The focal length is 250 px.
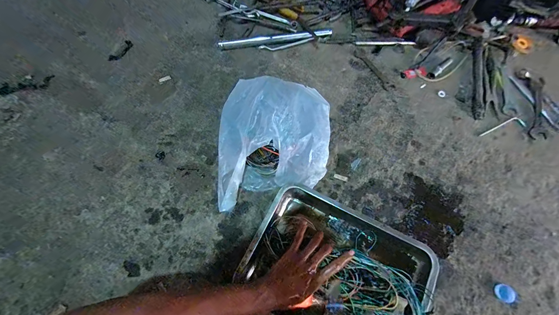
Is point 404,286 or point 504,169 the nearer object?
point 404,286

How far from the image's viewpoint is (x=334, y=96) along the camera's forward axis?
67.1 centimetres

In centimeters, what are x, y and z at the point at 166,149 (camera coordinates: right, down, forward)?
(-29.8, -2.1, 64.7)

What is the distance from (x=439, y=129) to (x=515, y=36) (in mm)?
382

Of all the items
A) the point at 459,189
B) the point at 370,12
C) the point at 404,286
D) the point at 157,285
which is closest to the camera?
the point at 404,286

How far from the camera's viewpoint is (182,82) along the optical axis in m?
0.733

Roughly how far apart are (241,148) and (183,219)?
22.0 cm

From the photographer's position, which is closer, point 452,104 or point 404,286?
point 404,286

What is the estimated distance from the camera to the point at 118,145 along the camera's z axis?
65.5cm

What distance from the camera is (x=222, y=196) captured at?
1.842 ft

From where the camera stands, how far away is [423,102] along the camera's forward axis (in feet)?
2.130

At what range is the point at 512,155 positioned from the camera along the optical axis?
0.593 meters

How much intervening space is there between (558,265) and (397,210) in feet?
1.088

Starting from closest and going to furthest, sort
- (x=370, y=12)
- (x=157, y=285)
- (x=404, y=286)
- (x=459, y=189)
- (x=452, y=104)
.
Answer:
(x=404, y=286) → (x=157, y=285) → (x=459, y=189) → (x=452, y=104) → (x=370, y=12)

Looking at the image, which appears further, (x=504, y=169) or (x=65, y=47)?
(x=65, y=47)

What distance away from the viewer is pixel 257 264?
53.8 centimetres

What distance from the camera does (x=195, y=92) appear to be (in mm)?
720

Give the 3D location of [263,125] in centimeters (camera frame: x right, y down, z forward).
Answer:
(-3.6, -7.2, 54.5)

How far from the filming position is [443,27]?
0.642 m

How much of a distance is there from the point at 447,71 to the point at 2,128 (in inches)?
50.06

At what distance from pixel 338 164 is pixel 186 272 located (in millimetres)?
427

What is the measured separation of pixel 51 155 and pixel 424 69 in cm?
103.9

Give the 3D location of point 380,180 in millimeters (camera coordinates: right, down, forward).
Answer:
(244, 55, 590)
